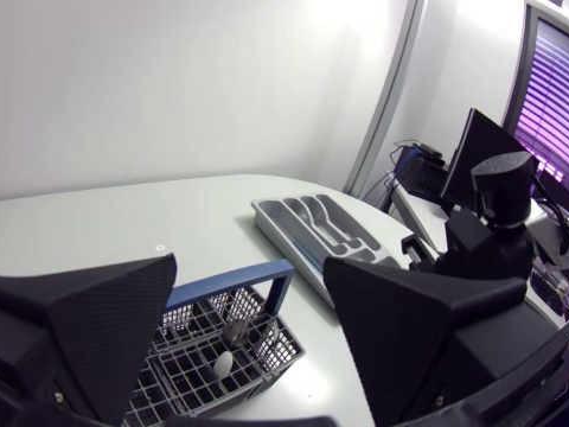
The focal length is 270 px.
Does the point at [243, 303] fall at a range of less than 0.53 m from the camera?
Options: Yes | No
Yes
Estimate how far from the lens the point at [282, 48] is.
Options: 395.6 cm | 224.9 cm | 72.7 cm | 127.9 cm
72.7 cm
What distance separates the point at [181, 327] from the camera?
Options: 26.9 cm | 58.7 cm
26.9 cm
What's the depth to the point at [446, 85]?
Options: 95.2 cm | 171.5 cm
171.5 cm
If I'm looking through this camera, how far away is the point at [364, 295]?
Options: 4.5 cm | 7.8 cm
7.8 cm
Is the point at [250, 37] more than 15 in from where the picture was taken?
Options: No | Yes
Yes
